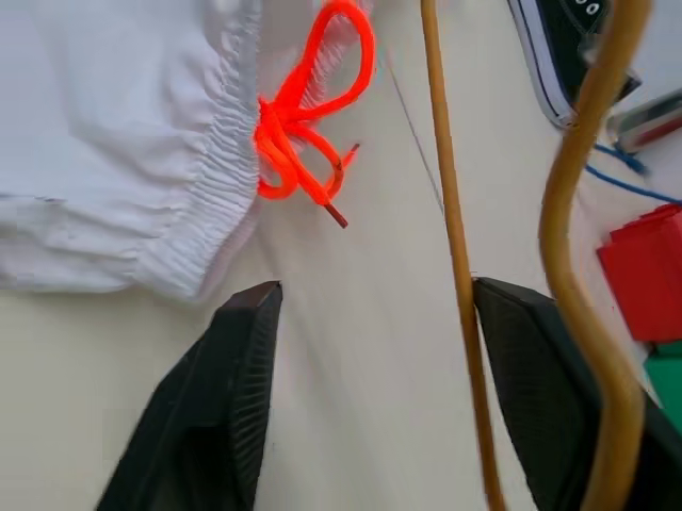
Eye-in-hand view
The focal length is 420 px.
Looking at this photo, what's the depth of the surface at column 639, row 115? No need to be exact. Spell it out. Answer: Fifty centimetres.
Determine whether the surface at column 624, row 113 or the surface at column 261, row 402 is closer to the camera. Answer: The surface at column 261, row 402.
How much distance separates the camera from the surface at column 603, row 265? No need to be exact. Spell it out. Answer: Forty-two centimetres.
